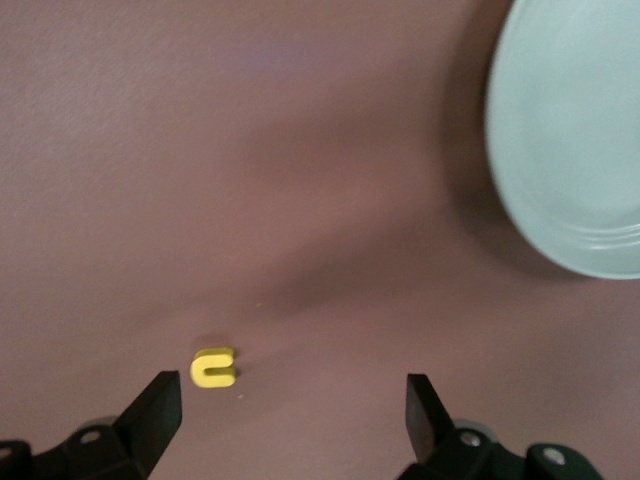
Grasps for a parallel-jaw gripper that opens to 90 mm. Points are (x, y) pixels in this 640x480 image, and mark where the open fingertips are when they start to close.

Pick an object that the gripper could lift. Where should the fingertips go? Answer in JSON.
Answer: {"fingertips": [[176, 367], [251, 363]]}

